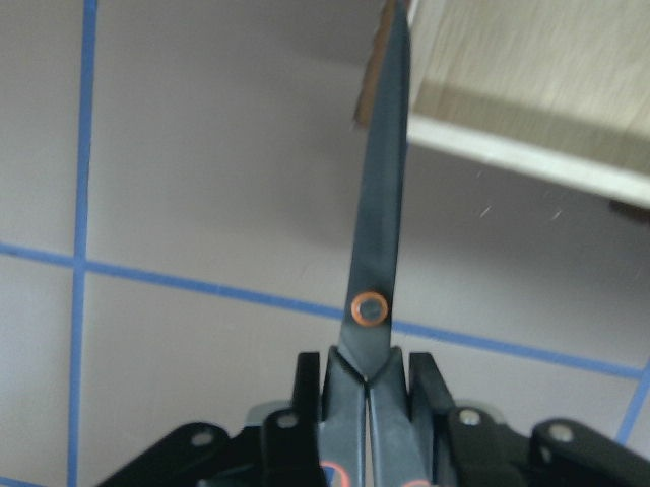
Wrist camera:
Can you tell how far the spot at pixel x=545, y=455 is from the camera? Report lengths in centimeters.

about 10.2 cm

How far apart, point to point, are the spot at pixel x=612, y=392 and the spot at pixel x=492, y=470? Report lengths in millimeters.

about 366 mm

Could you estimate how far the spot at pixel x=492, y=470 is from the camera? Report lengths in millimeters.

about 88 mm

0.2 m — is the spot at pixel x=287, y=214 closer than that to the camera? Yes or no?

no

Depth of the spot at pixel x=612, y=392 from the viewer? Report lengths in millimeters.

about 383 mm

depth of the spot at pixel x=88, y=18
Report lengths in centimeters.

about 33.8 cm

